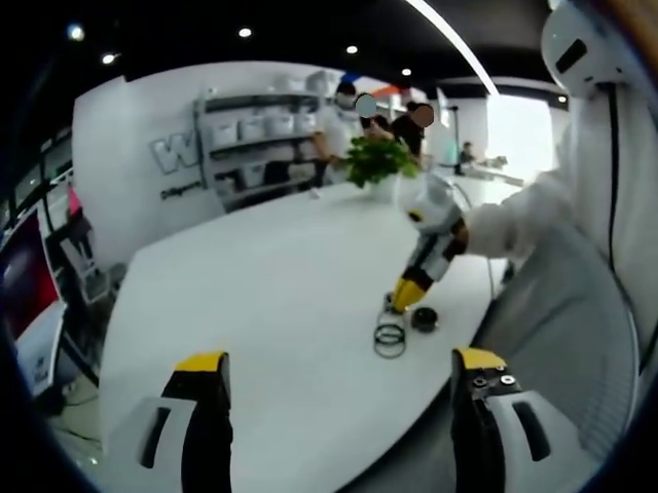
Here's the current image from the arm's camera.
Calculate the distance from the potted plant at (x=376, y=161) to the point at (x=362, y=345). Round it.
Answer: ~31 inches
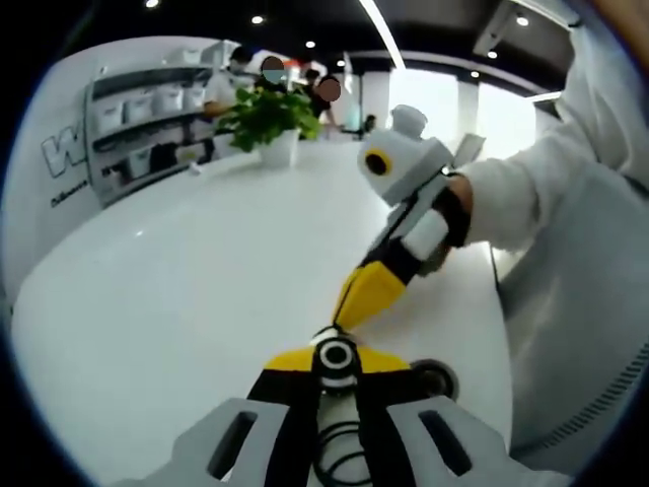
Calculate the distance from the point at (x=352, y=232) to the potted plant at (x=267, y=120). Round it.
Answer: ~21 inches
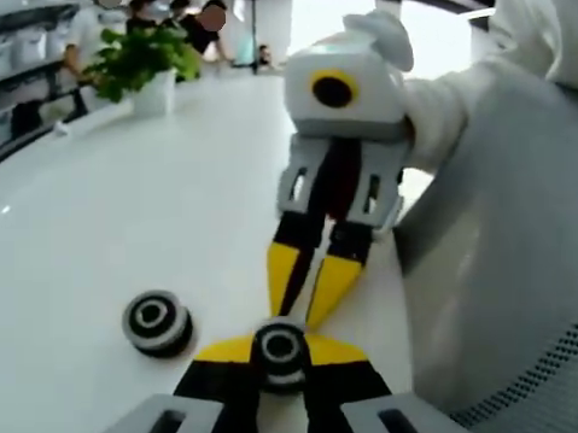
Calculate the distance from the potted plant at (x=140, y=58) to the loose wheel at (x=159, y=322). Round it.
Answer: ~27 inches
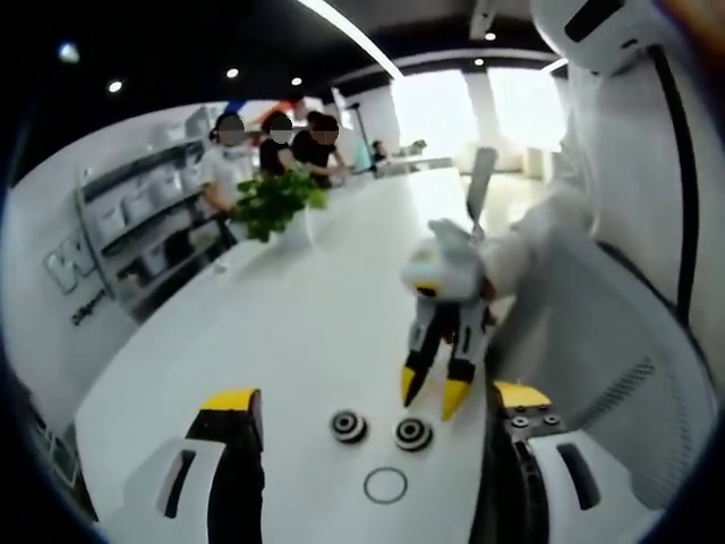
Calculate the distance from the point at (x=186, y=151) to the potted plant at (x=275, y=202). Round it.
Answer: ~87 inches
